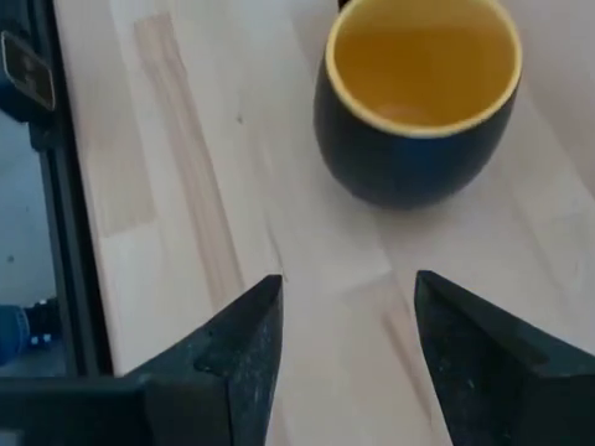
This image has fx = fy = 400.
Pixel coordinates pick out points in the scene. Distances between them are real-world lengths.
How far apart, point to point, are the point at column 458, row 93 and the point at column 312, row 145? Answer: Roughly 10.5 cm.
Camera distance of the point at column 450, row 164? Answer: Maybe 18.7 cm.
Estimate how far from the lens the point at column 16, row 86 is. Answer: The camera is 27.3 cm from the point at column 16, row 86.
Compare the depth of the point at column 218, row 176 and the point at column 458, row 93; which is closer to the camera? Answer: The point at column 458, row 93, by the look of it.
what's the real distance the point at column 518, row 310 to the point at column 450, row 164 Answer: That's roughly 11.7 cm.
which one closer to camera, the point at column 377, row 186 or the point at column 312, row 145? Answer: That's the point at column 377, row 186.
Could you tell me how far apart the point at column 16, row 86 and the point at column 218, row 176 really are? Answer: Best guess: 14.4 cm.
